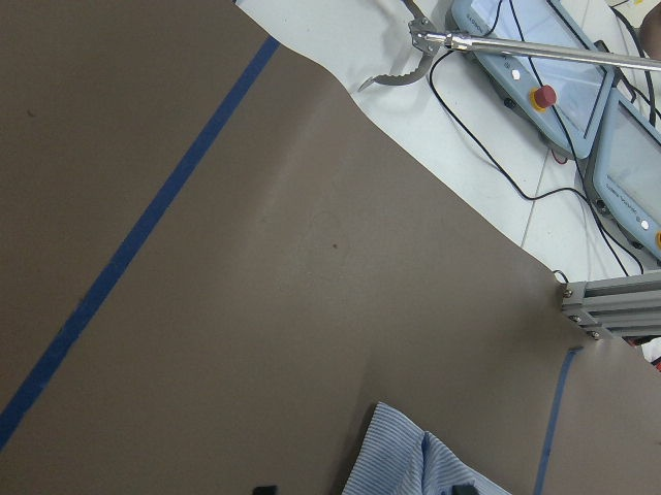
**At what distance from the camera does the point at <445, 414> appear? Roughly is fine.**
39 centimetres

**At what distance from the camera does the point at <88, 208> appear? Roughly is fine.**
28 centimetres

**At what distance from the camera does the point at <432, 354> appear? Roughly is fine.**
39 centimetres

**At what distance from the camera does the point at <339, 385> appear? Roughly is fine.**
34 centimetres

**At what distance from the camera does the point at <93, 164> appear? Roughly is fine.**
28 centimetres

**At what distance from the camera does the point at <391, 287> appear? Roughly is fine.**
38 centimetres

